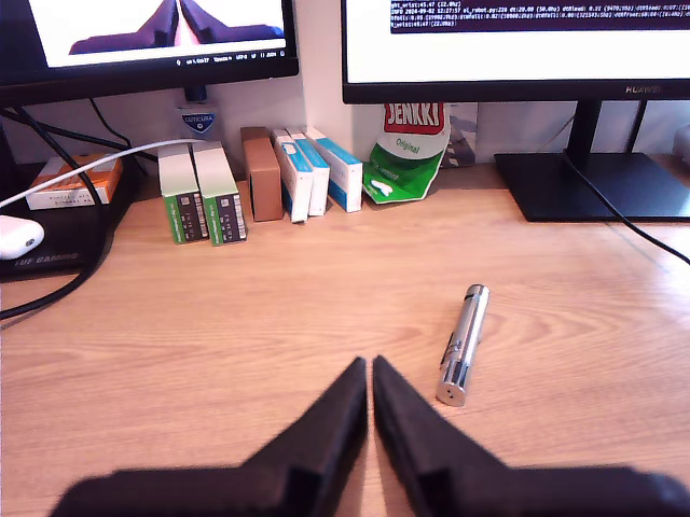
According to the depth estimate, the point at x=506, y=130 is 63 cm from the camera.
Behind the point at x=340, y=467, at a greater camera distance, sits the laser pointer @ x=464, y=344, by 22 cm.
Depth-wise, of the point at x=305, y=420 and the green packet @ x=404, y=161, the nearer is the point at x=305, y=420.
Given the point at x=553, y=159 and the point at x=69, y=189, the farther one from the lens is the point at x=553, y=159.
